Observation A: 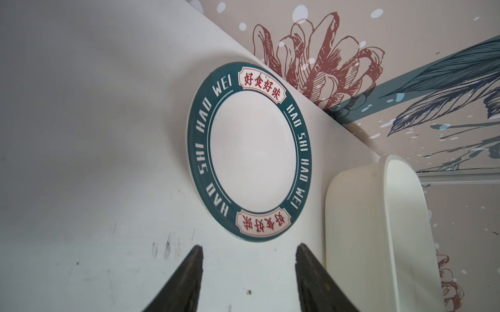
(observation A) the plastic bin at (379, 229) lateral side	right
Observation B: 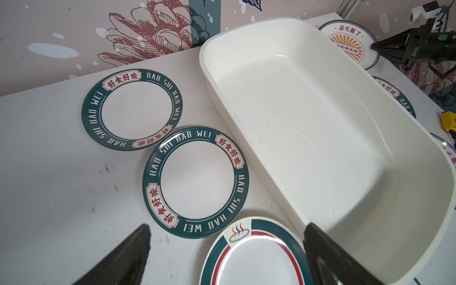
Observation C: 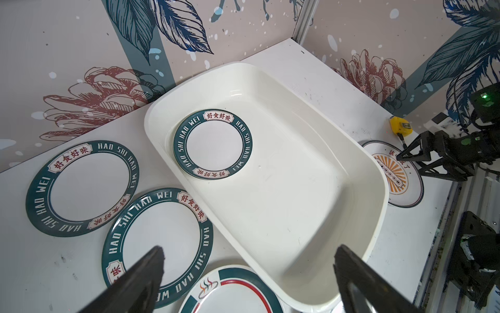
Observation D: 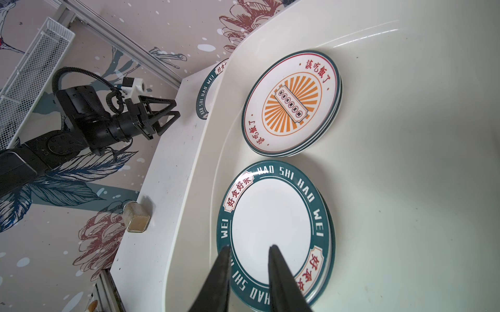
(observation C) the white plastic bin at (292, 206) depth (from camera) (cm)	39.1
